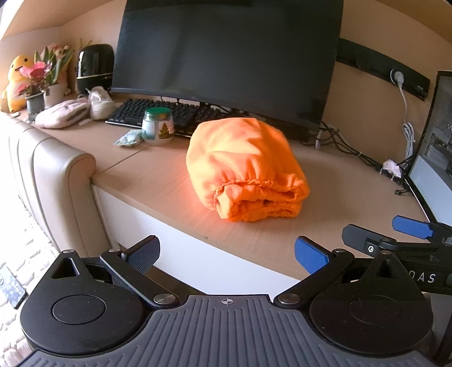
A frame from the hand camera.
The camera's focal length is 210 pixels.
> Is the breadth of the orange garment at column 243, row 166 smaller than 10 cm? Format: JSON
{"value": false}
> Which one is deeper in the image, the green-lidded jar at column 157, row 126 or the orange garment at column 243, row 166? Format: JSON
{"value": "green-lidded jar"}
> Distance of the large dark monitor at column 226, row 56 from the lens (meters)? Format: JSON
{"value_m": 0.500}
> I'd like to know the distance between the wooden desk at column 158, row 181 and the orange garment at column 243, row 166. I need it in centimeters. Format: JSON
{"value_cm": 18.6}
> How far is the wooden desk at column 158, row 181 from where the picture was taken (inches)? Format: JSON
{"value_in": 16.6}
